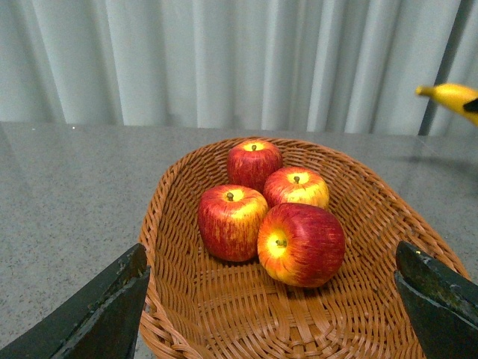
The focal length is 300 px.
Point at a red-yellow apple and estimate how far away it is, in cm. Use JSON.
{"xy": [301, 239], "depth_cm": 22.0}
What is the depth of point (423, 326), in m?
0.09
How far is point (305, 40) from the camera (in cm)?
58.5
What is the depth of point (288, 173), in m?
0.31
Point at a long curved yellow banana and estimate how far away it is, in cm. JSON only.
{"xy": [460, 101], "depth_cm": 37.0}
